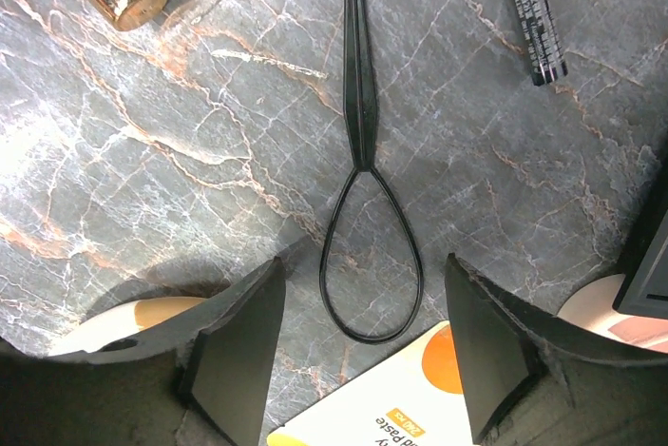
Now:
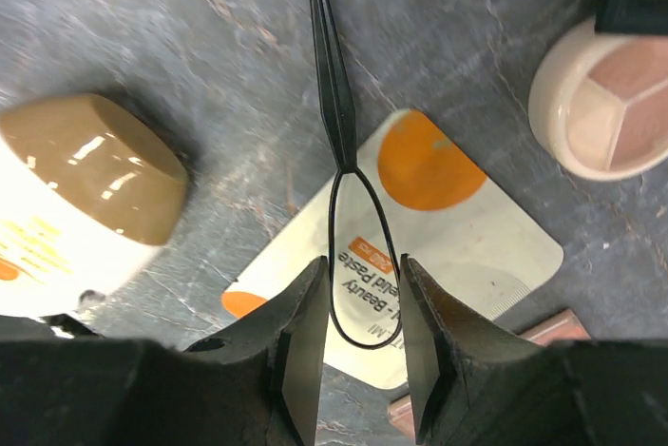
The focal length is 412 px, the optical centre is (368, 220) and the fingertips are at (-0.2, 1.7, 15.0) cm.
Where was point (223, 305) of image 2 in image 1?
[267, 443]
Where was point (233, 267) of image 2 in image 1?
[283, 414]
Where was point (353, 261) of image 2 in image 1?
[388, 426]
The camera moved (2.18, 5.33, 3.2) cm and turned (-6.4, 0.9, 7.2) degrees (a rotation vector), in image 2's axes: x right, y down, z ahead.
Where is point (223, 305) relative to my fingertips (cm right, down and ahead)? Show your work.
Same point in image 1: (267, 443)
Lens distortion: small
With the camera's turn undone = (267, 443) rotated by (6.4, -0.9, -7.2) degrees = (290, 398)
Disparity in y = 398 - 305 = 93 px
Pixels from centre = 398 - 220 = 178 px
Depth = (focal length × move down - pixels from centre × move ahead) / disparity = (412 × 5.33 - 178 × 3.2) / 93 = (2195.96 - 569.6) / 93 = 1626.36 / 93 = 17.5 cm
Right of the camera = (x - centre x) × depth / focal length = (223 - 368) × 17.5 / 412 = -6.2 cm
Down from the camera = (y - centre y) × depth / focal length = (305 - 220) × 17.5 / 412 = 3.6 cm
From the fingertips = (right, down, depth) - fingertips = (-6.2, 3.6, 17.5) - (-0.2, 1.7, 15.0) = (-6.0, 1.9, 2.5) cm
Between the fingers? no
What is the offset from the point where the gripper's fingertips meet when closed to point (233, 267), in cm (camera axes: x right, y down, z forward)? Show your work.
Same point in image 1: (283, 414)
Lens distortion: small
With the camera's turn undone = (283, 414) rotated by (6.4, -0.9, -7.2) degrees = (301, 370)
Disparity in y = 370 - 267 = 103 px
Pixels from centre = 370 - 220 = 150 px
Depth = (focal length × move down - pixels from centre × move ahead) / disparity = (412 × 5.33 - 150 × 3.2) / 103 = (2195.96 - 480) / 103 = 1715.96 / 103 = 16.7 cm
Right of the camera = (x - centre x) × depth / focal length = (233 - 368) × 16.7 / 412 = -5.5 cm
Down from the camera = (y - centre y) × depth / focal length = (267 - 220) × 16.7 / 412 = 1.9 cm
From the fingertips = (right, down, depth) - fingertips = (-5.5, 1.9, 16.7) - (-0.2, 1.7, 15.0) = (-5.3, 0.2, 1.7) cm
Between the fingers? no
